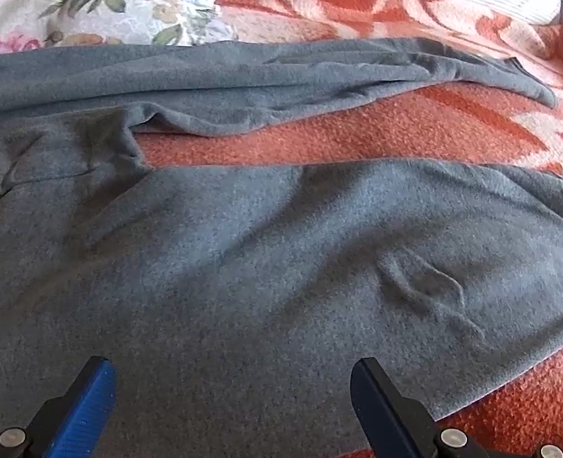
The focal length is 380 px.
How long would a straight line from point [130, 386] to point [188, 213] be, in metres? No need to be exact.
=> 0.11 metres or so.
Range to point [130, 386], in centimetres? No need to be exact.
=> Depth: 18 centimetres.
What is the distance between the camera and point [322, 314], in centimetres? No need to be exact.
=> Approximately 22 centimetres.
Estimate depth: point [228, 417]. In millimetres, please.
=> The depth is 176 millimetres.
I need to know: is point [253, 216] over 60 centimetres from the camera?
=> no
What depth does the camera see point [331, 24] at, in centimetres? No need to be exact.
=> Somewhere near 48 centimetres.
